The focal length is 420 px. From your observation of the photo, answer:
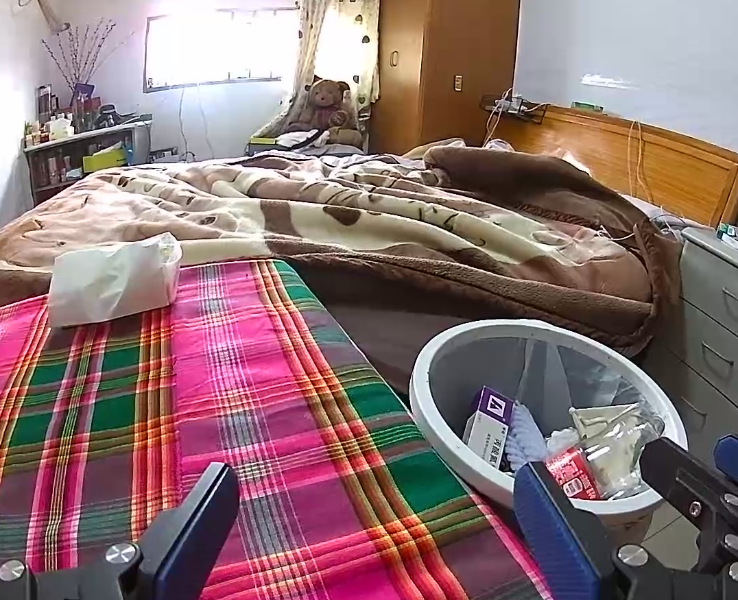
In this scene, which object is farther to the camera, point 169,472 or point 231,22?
point 231,22

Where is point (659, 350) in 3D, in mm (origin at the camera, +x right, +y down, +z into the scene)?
(725, 103, 872)

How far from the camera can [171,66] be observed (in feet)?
7.017

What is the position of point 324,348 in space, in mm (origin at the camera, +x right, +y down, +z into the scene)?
(-38, 40, 351)

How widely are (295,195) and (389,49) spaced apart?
1.810 meters

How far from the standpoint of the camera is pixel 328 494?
21.9cm

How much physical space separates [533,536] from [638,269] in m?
0.905

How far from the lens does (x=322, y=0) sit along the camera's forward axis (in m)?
2.130

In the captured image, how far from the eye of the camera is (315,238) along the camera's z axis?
794 mm

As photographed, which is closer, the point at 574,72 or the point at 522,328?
the point at 522,328

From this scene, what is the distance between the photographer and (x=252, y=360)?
33.1 centimetres

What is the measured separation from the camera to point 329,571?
173 millimetres

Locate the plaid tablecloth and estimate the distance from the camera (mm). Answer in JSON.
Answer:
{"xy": [120, 431], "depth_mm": 246}

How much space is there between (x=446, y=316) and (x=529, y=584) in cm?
47.9

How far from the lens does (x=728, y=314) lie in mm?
683

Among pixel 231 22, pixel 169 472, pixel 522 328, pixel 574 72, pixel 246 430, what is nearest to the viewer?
pixel 169 472

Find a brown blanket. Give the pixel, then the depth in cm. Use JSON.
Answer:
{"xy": [381, 212], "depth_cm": 86.2}

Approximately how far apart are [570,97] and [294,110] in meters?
1.560

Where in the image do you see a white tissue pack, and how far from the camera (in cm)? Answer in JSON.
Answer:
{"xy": [113, 280], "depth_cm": 36.1}

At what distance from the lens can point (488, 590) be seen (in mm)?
164
